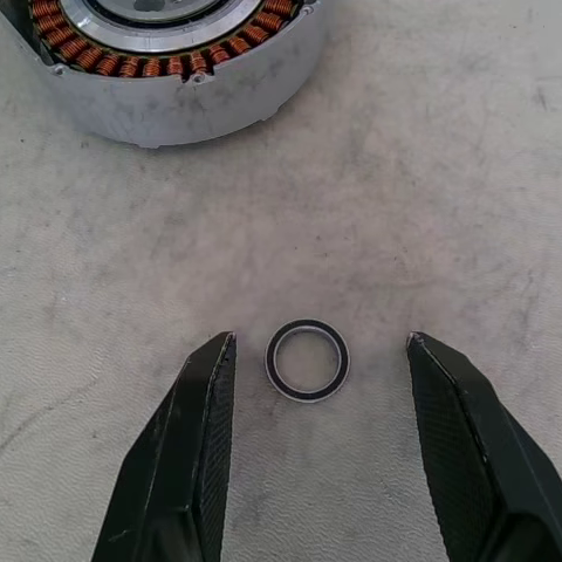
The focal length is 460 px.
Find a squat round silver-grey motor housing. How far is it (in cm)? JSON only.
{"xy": [148, 73], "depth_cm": 10.9}
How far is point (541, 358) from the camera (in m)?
0.11
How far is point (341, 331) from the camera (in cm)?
11.0
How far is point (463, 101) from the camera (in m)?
0.13
